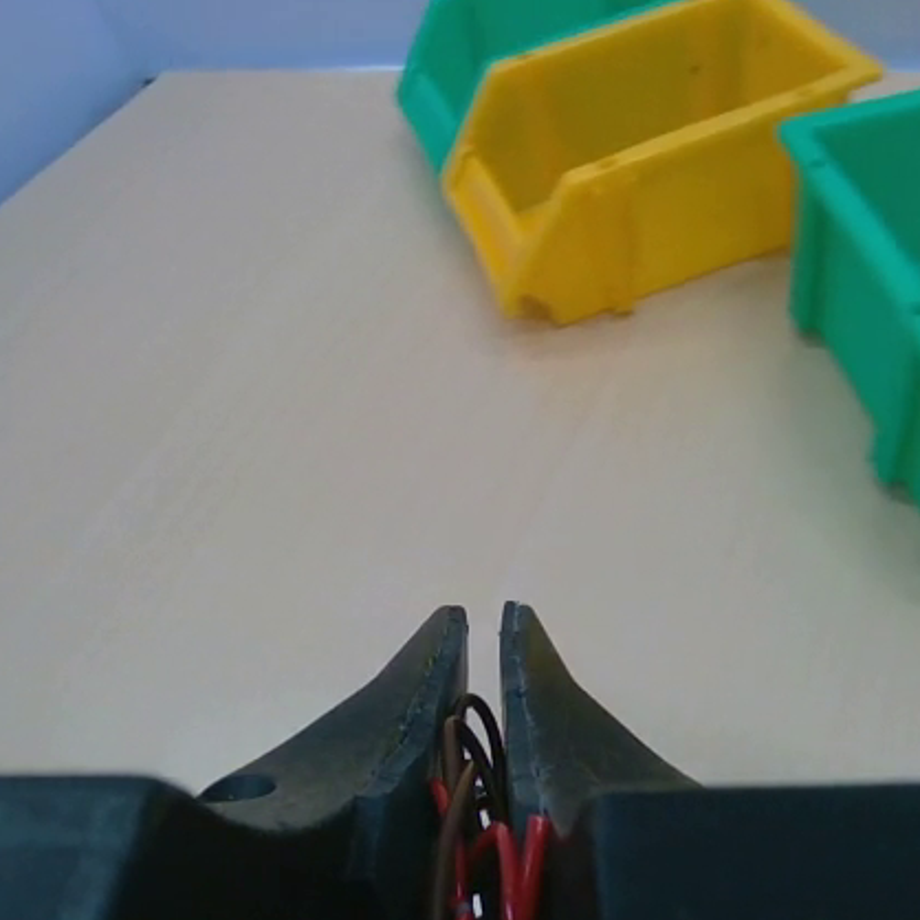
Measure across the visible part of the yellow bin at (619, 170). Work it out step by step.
True span ≈ 18.4 cm
Opposite edges: (460, 219), (857, 87)
Apparent span = √((857 - 460)² + (219 - 87)²) = 418 px
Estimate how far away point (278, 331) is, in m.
0.46
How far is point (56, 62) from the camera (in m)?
0.70
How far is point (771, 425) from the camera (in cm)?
34.8
